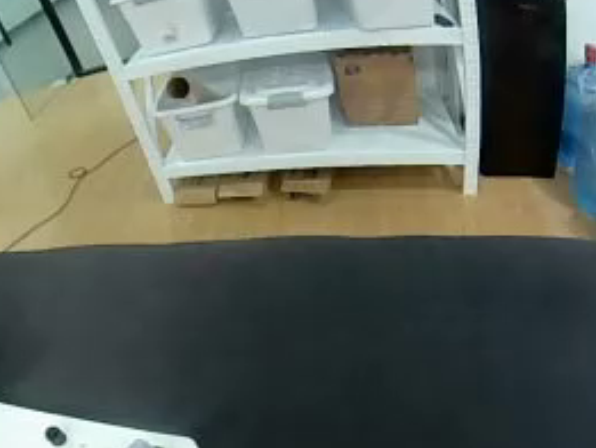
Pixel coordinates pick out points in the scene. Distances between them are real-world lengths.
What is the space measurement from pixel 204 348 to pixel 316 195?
4.696 feet

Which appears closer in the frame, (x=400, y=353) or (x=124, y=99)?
(x=400, y=353)

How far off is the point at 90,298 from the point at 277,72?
1382 millimetres

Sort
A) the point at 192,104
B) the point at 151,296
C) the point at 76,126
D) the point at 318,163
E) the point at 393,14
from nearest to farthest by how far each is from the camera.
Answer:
1. the point at 151,296
2. the point at 393,14
3. the point at 192,104
4. the point at 318,163
5. the point at 76,126

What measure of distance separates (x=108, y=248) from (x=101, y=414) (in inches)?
7.64

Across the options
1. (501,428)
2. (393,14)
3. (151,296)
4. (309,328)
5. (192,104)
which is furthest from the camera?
(192,104)

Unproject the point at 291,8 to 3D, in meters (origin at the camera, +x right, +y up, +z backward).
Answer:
(0.028, 0.638, -1.351)

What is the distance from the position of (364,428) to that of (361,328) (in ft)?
0.26

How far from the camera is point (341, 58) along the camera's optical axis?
1576 mm

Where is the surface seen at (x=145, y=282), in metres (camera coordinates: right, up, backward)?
(-0.133, -0.050, -0.402)

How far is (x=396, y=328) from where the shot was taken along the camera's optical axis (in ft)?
1.11

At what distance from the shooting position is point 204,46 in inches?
56.65

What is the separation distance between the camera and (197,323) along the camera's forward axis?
360 millimetres

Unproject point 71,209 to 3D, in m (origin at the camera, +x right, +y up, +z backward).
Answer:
(-0.961, 0.083, -1.924)

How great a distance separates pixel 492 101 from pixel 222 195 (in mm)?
1051

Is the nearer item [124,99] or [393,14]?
[393,14]

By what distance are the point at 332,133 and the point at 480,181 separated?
575mm

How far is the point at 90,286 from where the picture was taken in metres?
0.41

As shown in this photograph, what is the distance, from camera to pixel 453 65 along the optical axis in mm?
1764

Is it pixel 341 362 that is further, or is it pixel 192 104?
pixel 192 104

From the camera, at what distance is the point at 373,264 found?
39.1cm

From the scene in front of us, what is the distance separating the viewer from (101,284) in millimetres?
407

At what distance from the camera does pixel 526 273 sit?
36.6 cm
